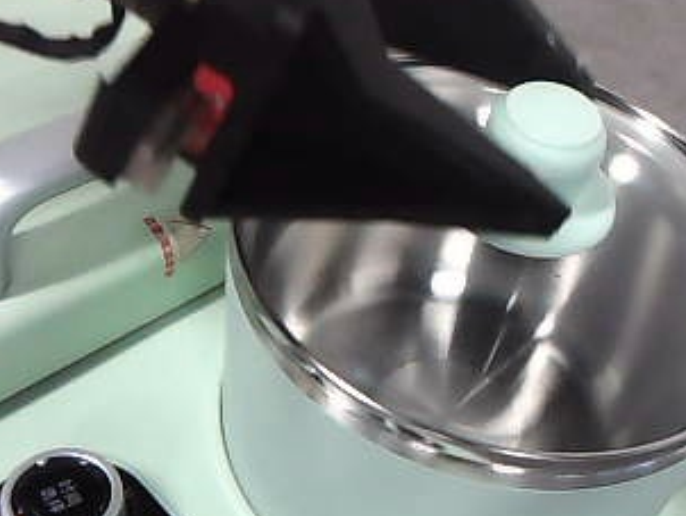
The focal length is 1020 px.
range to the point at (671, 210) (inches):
12.3
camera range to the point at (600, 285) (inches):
12.5
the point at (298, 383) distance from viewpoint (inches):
10.1
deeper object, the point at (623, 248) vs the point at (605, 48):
point at (605, 48)
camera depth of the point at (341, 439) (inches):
10.1
